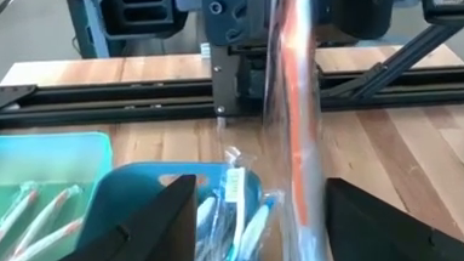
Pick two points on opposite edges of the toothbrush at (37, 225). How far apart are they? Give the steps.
Physical span ≈ 9.2 cm
Endpoints: (12, 252), (75, 186)
Span in pixels = sqrt((75 - 12)^2 + (252 - 186)^2) = 91 px
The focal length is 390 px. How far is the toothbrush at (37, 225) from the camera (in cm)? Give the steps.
Depth = focal length * physical span / span in pixels = 390 * 9.2 / 91 = 39.4 cm
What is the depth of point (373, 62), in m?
0.63
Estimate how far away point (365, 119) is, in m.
0.54
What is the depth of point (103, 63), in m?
0.66
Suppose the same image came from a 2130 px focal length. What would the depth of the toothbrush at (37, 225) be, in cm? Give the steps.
Depth = focal length * physical span / span in pixels = 2130 * 9.2 / 91 = 215.3 cm
